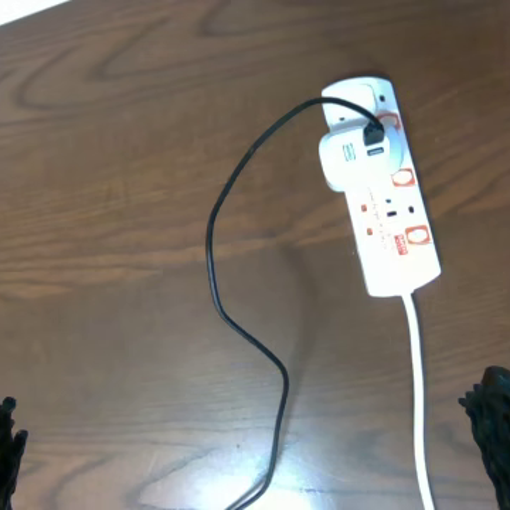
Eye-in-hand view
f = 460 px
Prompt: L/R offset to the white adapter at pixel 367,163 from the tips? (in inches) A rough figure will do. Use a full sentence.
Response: The side-to-side move that centers the gripper on the white adapter at pixel 367,163 is 5 in right.

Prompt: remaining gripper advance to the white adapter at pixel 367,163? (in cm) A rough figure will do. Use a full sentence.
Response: Depth-wise, along the approach, the white adapter at pixel 367,163 lies in front of the fingers by 32 cm.

